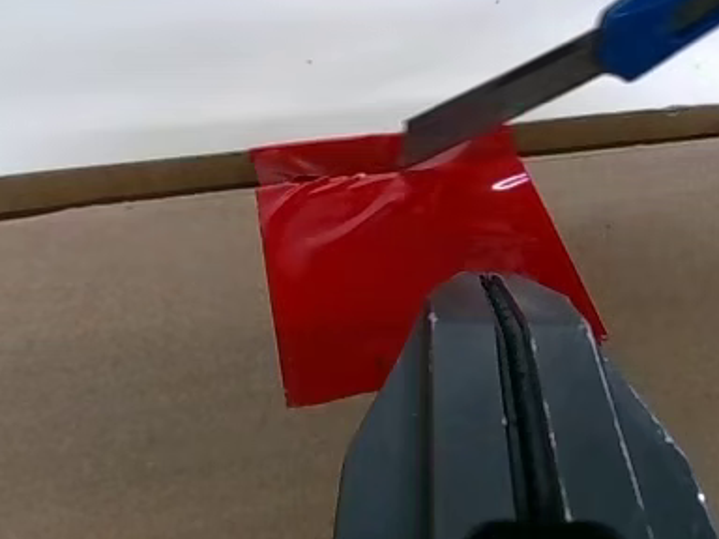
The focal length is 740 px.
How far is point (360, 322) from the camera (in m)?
0.10
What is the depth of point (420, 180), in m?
0.12
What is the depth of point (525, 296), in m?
0.09
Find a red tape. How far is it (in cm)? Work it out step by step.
Pixel: (366, 234)
Endpoints: (268, 280), (553, 223)
Size in the image = √((553 − 268)² + (280 − 223)²) = 291 px
True size ≈ 4.6 cm
Depth = focal length × true size ÷ size in the image = 740 × 4.6 ÷ 291 = 11.7 cm
